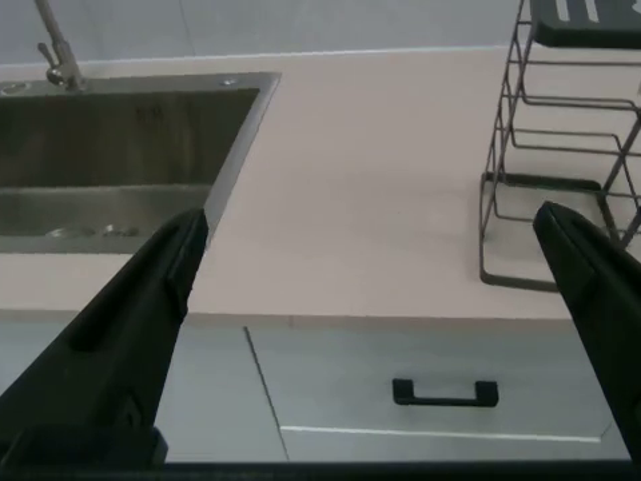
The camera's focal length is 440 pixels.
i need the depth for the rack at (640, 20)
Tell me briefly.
The camera is 219 millimeters from the rack at (640, 20).
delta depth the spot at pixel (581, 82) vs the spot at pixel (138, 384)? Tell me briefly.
It's 522 millimeters deeper.
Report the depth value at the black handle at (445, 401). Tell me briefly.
That's 399 millimeters.
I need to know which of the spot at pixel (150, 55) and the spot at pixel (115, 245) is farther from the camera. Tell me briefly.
The spot at pixel (150, 55) is farther.
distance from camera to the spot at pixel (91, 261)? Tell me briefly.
I'd say 388 millimeters.
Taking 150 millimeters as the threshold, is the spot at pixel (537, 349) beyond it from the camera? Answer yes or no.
Yes
